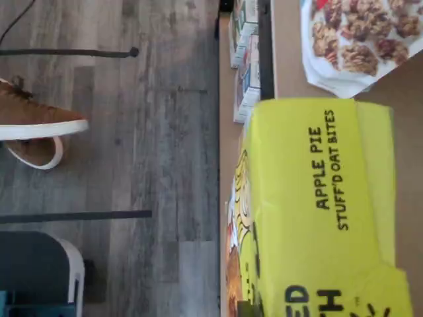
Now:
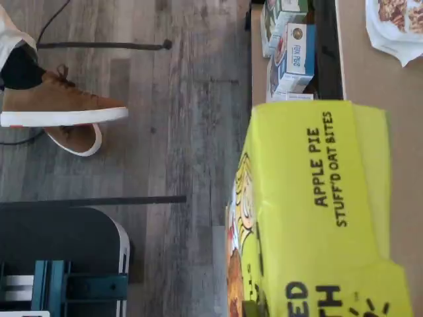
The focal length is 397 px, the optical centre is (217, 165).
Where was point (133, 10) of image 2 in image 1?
[98, 16]
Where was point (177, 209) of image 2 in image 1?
[142, 223]
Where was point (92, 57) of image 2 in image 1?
[54, 65]
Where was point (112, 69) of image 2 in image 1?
[75, 78]
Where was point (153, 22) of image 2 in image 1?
[119, 28]
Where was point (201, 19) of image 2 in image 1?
[169, 26]
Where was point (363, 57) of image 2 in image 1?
[300, 93]
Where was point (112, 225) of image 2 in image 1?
[61, 251]
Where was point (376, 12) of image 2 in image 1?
[310, 46]
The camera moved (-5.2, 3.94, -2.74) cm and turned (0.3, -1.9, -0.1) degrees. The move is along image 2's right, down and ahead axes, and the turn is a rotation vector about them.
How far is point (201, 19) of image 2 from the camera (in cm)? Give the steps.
Match in image 1: (169, 26)
Lens distortion: small
With the camera's turn undone = (169, 26) rotated by (-0.3, 1.9, 0.1) degrees = (183, 29)
Disparity in x = 183 - 201 = -18 px
Pixels from centre = 183 - 217 = -34 px
Depth = (focal length · move right - pixels from centre · move ahead) / disparity = (397 · (-5.2) - (-34) · (-2.74)) / (-18) = (-2064.4 - 93.16) / (-18) = -2157.56 / (-18) = 119.9 cm
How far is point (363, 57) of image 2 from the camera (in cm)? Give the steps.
Match in image 1: (300, 93)
Lens distortion: small
With the camera's turn undone = (300, 93) rotated by (-0.3, 1.9, 0.1) degrees = (314, 95)
Disparity in x = 314 - 363 = -49 px
Pixels from centre = 314 - 217 = 97 px
Depth = (focal length · move right - pixels from centre · move ahead) / disparity = (397 · (-5.2) - 97 · (-2.74)) / (-49) = (-2064.4 - (-265.78)) / (-49) = -1798.62 / (-49) = 36.7 cm
